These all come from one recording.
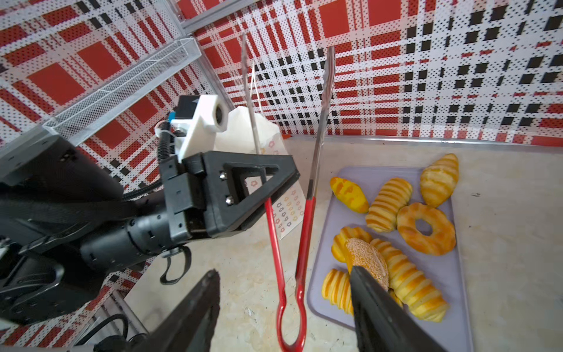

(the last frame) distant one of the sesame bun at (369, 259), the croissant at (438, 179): the croissant
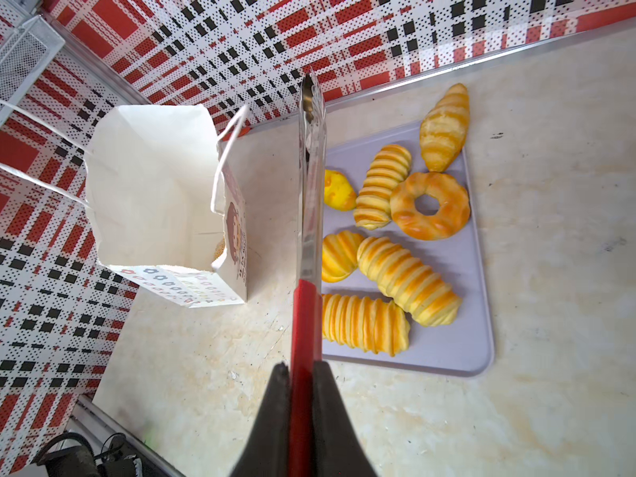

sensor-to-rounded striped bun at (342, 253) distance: 40.9cm
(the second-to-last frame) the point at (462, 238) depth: 39.4cm
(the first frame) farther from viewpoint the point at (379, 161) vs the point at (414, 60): the point at (379, 161)
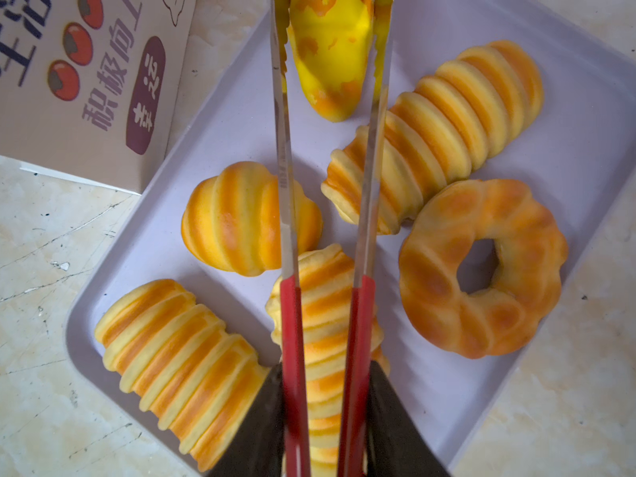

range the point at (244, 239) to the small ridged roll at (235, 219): 1.2cm
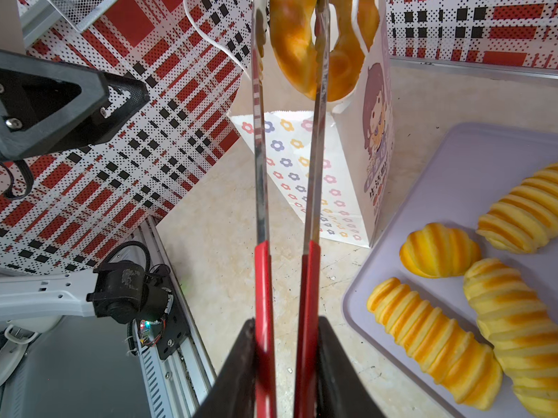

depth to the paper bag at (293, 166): 25.9cm
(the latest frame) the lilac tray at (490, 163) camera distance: 35.0cm
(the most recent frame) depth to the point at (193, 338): 46.0cm
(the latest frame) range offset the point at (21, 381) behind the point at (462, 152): 25.7cm
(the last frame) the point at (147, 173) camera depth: 68.7cm
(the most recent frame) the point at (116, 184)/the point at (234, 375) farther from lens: the point at (116, 184)
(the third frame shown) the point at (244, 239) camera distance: 15.2cm
